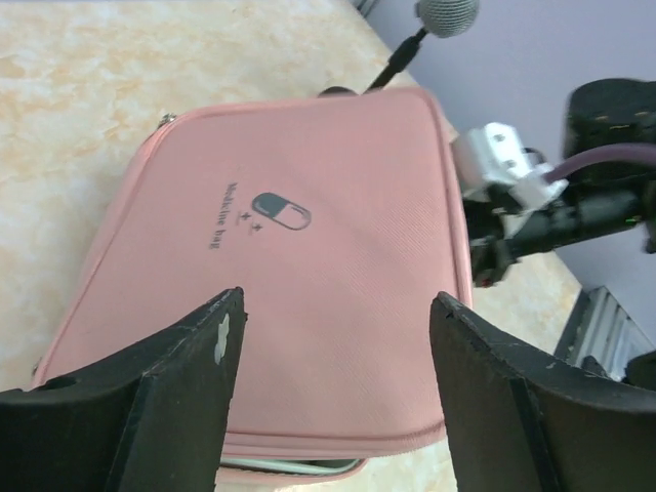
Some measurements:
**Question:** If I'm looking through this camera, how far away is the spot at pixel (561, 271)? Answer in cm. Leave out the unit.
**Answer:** 78.7

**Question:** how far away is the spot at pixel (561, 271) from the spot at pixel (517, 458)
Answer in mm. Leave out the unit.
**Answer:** 809

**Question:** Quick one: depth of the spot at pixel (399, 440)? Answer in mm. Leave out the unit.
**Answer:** 189

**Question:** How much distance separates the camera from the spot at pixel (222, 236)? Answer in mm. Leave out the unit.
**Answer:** 262

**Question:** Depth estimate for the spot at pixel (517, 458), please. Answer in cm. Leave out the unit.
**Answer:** 7.6

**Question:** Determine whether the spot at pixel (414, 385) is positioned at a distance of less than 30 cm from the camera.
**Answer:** yes

